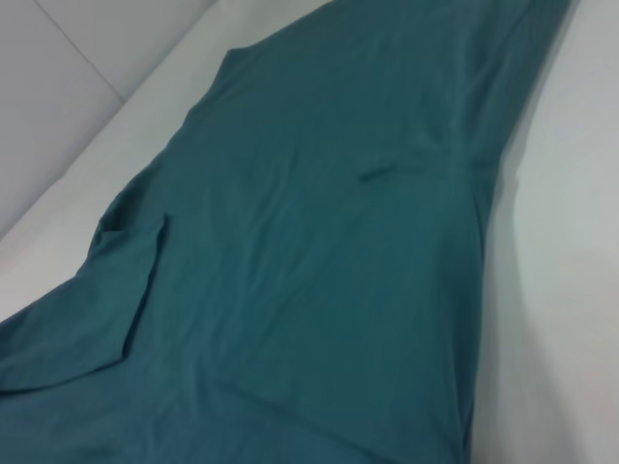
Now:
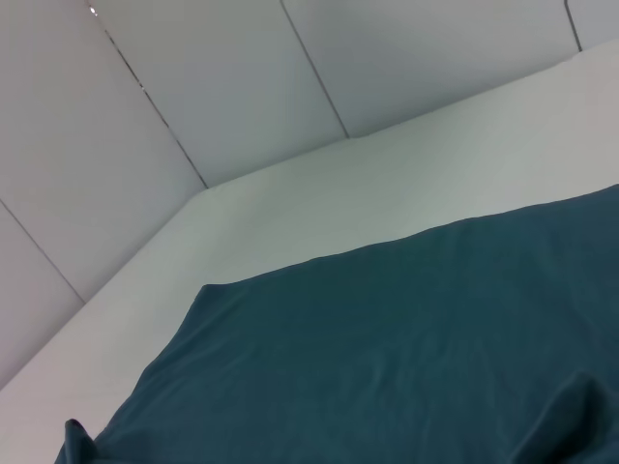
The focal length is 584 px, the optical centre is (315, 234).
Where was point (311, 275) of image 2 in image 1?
[320, 13]
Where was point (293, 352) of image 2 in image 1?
[308, 57]
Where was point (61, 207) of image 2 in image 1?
[93, 12]
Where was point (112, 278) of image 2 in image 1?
[147, 78]
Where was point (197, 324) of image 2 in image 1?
[228, 72]
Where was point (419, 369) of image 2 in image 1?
[404, 27]
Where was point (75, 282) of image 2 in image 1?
[116, 81]
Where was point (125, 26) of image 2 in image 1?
out of view
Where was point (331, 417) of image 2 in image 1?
[339, 74]
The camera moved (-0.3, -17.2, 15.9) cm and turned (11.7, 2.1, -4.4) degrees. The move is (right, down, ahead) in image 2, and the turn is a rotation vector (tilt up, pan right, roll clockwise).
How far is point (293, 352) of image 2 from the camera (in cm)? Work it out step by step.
Same point in image 1: (308, 57)
Lens distortion: small
Corrected for the turn = (308, 57) rotated by (-11.7, -2.1, 4.4) degrees = (296, 180)
Shift in y = 180 − 352 = -172 px
Pixels from centre = 180 − 234 = -54 px
Depth = (focal length × move down − pixels from centre × move ahead) / shift = (584 × (-17.2) − (-54) × 15.9) / (-172) = (-10044.8 − (-858.6)) / (-172) = -9186.2 / (-172) = 53.4 cm
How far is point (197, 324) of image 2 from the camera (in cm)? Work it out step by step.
Same point in image 1: (228, 72)
Lens distortion: small
Corrected for the turn = (228, 72) rotated by (-11.7, -2.1, 4.4) degrees = (217, 188)
Shift in y = 188 − 324 = -136 px
Pixels from centre = 188 − 234 = -46 px
Depth = (focal length × move down − pixels from centre × move ahead) / shift = (584 × (-17.2) − (-46) × 15.9) / (-136) = (-10044.8 − (-731.4)) / (-136) = -9313.4 / (-136) = 68.5 cm
